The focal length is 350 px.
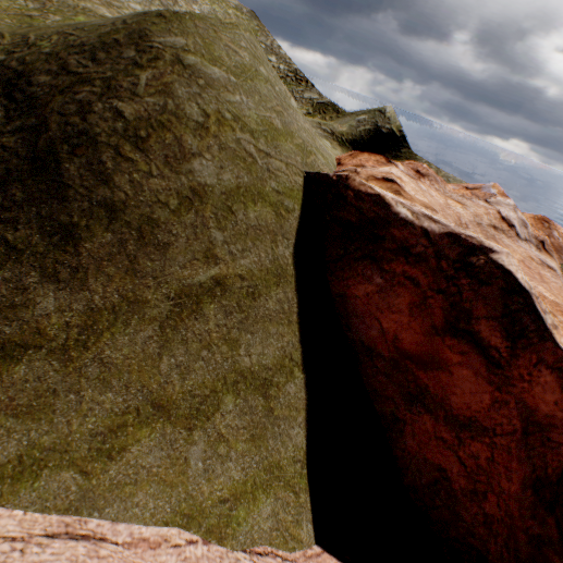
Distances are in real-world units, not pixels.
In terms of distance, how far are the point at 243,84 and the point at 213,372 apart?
13864mm

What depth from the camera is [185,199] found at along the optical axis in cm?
1391

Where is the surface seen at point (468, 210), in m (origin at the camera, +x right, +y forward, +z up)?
(11.31, 20.91, 4.27)

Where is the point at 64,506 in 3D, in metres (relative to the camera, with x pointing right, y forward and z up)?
(-5.75, 9.24, -5.98)

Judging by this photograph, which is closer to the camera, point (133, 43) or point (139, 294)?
point (139, 294)

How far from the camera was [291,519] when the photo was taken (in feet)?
38.6

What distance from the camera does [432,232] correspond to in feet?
49.2

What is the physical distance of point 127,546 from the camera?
9.08m

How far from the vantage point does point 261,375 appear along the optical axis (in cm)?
1336

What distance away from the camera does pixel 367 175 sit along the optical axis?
1804cm

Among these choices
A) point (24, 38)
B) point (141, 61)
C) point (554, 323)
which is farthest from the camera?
point (24, 38)

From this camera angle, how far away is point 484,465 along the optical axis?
1298 cm

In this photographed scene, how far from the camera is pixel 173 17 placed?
1728 centimetres

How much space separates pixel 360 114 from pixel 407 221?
82.7 feet

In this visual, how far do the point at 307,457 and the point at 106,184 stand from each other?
1267cm

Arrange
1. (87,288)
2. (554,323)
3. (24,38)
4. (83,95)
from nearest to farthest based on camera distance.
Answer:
(87,288), (554,323), (83,95), (24,38)

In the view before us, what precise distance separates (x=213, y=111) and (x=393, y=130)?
2475cm

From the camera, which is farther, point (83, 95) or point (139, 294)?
point (83, 95)

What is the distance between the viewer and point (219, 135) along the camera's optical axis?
1543cm

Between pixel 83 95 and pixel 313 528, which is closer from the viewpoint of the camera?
pixel 313 528

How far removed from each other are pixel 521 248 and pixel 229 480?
21.5 meters

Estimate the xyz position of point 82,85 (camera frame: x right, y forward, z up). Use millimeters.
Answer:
(-8188, 14667, 8053)

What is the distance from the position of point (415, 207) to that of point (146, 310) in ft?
41.0
